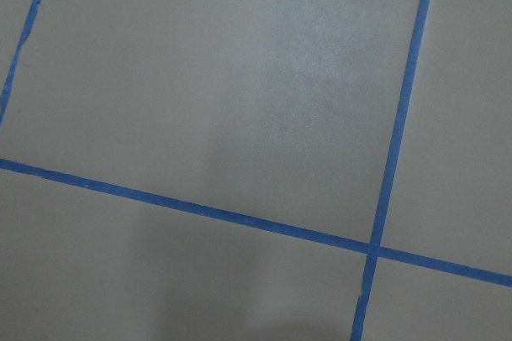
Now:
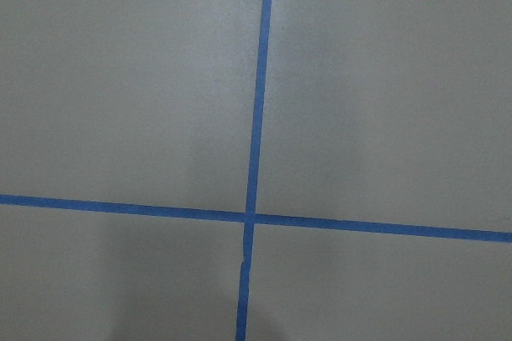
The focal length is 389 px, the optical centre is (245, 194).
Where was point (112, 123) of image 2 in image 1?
[239, 126]
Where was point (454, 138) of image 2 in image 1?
out of view
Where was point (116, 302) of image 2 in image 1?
[222, 316]
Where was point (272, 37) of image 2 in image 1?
[423, 56]
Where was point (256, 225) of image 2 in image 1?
[379, 259]
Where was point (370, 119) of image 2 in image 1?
out of view
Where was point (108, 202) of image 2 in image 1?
[225, 210]
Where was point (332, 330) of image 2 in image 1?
out of view
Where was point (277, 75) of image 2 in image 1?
[423, 98]
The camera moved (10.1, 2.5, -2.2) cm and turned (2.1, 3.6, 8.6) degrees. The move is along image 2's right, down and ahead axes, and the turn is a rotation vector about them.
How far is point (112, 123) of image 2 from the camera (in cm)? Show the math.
Same point in image 1: (239, 126)
Lens distortion: small
Without the rotation = (239, 126) rotated by (-2.1, -3.6, -8.6) degrees = (206, 144)
Shift in x = 206 − 112 = 94 px
Pixels from centre = 206 − 245 = -39 px
Depth = (focal length × move right − pixels from centre × move ahead) ÷ shift = (389 × 10.1 − (-39) × (-2.2)) ÷ 94 = (3928.9 − 85.8) ÷ 94 = 3843.1 ÷ 94 = 40.9 cm
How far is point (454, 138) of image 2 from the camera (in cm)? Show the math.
Same point in image 1: out of view, so can't triangulate
Estimated depth ≈ 40.4 cm
